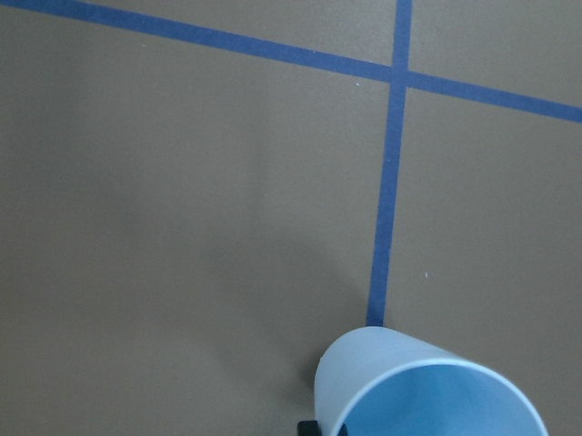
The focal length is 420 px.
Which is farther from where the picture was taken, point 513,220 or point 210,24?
point 513,220

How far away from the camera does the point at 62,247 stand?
0.20m

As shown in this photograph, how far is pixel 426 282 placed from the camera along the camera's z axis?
239mm

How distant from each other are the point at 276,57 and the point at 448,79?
0.10m

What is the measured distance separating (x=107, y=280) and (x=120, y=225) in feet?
0.09

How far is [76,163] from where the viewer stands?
0.687ft

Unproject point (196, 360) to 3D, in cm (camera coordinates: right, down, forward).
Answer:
(-4.7, 7.1, 21.3)

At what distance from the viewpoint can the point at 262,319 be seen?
220mm

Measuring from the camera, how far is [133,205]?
0.21 m

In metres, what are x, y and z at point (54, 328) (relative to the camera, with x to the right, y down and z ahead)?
(-0.113, 0.052, 0.202)

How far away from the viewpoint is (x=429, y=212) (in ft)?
0.80

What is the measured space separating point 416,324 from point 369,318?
28mm

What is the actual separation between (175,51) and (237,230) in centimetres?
10.0

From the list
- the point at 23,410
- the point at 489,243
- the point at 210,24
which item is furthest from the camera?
the point at 489,243

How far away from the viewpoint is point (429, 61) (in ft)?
0.82

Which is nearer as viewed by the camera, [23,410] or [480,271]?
[23,410]

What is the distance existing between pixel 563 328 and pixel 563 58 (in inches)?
6.65

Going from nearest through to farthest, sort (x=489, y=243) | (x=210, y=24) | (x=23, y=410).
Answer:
1. (x=23, y=410)
2. (x=210, y=24)
3. (x=489, y=243)

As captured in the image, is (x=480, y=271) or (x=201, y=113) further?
(x=480, y=271)

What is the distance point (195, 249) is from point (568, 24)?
273mm

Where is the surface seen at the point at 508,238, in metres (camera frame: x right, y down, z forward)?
(0.129, 0.011, 0.250)

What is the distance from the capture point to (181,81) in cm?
22.2

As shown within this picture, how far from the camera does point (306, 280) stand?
0.741 feet
